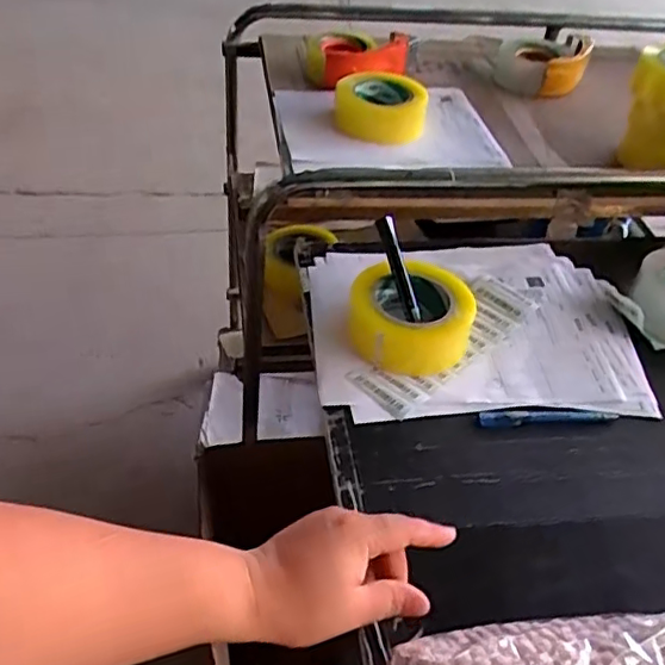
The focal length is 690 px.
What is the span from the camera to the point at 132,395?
5.999 ft

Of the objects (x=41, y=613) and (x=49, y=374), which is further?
(x=49, y=374)

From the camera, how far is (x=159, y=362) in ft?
6.053

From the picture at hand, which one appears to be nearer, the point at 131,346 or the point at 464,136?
the point at 464,136

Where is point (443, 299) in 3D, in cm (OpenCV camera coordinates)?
(11.6, -3.4, 71.2)

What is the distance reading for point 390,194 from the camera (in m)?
0.835

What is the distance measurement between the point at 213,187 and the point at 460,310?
1763mm

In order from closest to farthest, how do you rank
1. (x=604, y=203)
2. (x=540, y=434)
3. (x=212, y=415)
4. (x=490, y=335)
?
(x=540, y=434) < (x=490, y=335) < (x=604, y=203) < (x=212, y=415)

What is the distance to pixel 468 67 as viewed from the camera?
1.083m

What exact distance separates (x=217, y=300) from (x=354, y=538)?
1.419m

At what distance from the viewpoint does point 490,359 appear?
0.686 metres

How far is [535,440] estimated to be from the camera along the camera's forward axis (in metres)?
0.608

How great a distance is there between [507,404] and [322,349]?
18.3 centimetres

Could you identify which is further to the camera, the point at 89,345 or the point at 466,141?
the point at 89,345

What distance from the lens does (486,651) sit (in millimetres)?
398

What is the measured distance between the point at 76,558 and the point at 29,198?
2.054m

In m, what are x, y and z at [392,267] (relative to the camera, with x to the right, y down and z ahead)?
(0.062, -0.067, 0.705)

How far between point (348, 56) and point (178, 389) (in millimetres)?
1014

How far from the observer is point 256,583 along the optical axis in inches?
15.97

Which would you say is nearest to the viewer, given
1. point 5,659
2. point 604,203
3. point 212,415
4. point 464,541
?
point 5,659

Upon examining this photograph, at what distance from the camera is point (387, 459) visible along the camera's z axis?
0.588 metres

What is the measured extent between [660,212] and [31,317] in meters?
1.570

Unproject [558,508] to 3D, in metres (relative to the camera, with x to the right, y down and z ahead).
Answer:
(0.185, 0.144, 0.561)
